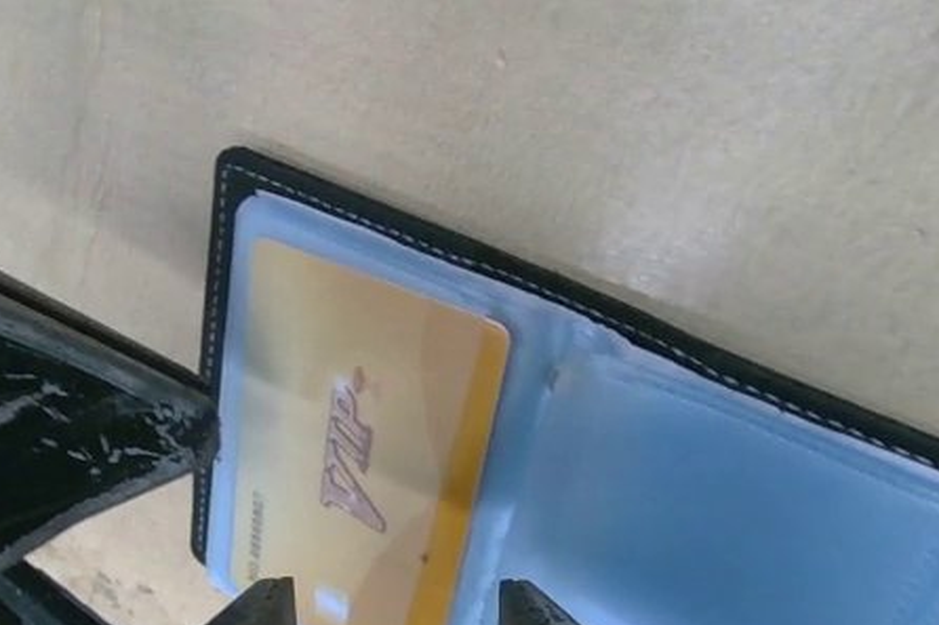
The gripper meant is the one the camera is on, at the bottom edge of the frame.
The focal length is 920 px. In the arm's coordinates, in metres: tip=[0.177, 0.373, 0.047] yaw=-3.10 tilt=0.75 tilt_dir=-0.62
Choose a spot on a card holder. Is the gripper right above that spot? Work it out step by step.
Card holder: at (843, 575)
Where the gripper would land: (480, 545)
Error right in the picture ≈ 0.061 m
Error up in the picture ≈ 0.012 m, ignoring height (the point only appears below the landing spot because of the viewpoint)
Picture right, in the arm's axes = (cos(yaw), sin(yaw)) = (cos(-3.10), sin(-3.10)) = (-0.999, -0.042)
Picture up, in the arm's axes = (-sin(yaw), cos(yaw)) = (0.042, -0.999)
Move = error right · picture right + error up · picture up = 0.061 · (-0.999, -0.042) + 0.012 · (0.042, -0.999) = (-0.060, -0.015) m
Target = tip + move = (0.177, 0.373) + (-0.060, -0.015) = (0.117, 0.358) m
Length of the move = √((-0.060)² + (-0.015)²) = 0.062 m
Lined up (within 0.02 m)? 0.062 ≥ 0.02, so no
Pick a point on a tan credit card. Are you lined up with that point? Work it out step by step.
Tan credit card: at (371, 369)
Where the gripper would land: (480, 545)
Error right in the picture ≈ -0.024 m
Error up in the picture ≈ 0.030 m
Picture right, in the arm's axes = (cos(yaw), sin(yaw)) = (cos(-3.10), sin(-3.10)) = (-0.999, -0.042)
Picture up, in the arm's axes = (-sin(yaw), cos(yaw)) = (0.042, -0.999)
Move = error right · picture right + error up · picture up = -0.024 · (-0.999, -0.042) + 0.030 · (0.042, -0.999) = (0.025, -0.029) m
Target = tip + move = (0.177, 0.373) + (0.025, -0.029) = (0.202, 0.344) m
Length of the move = √(0.025² + (-0.029)²) = 0.038 m
Lined up (within 0.02 m)? 0.038 ≥ 0.02, so no
